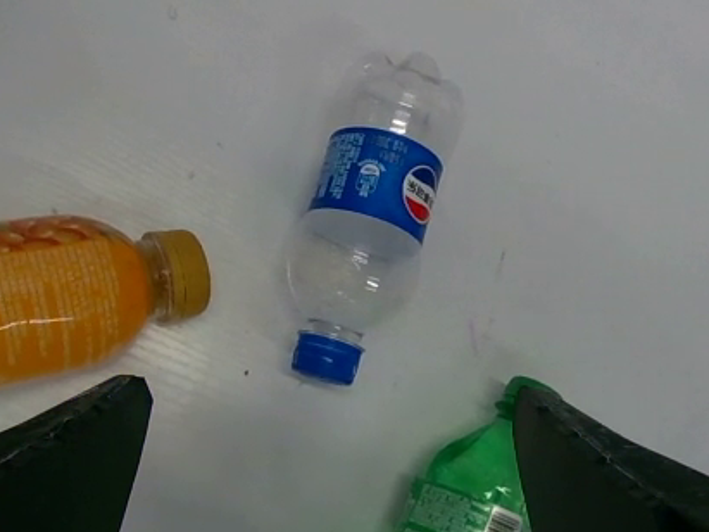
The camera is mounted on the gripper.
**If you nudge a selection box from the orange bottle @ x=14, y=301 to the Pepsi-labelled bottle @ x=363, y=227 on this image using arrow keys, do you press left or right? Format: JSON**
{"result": "right"}

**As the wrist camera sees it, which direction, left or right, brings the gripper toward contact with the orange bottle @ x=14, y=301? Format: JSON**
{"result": "left"}

